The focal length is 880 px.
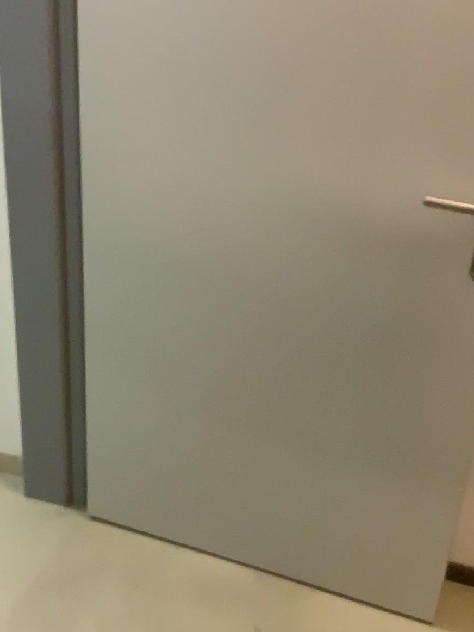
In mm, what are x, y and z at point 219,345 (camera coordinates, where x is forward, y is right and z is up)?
(1951, -37, -66)

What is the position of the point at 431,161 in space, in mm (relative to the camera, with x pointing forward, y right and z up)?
(1629, 361, 284)

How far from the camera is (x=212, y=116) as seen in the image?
1752mm

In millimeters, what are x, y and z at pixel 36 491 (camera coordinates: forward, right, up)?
(2358, -544, -478)

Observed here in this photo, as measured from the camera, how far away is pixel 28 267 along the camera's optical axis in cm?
214

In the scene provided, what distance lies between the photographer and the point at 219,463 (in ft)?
6.83

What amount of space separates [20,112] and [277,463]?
981 mm

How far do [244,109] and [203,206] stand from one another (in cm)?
23

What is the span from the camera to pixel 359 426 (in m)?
1.90

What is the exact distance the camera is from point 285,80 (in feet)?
5.48

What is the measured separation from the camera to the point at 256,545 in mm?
2133

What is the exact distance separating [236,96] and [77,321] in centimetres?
70

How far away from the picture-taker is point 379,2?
155cm

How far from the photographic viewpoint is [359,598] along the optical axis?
2072mm

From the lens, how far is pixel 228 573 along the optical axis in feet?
7.02

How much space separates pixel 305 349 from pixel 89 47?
0.77 meters
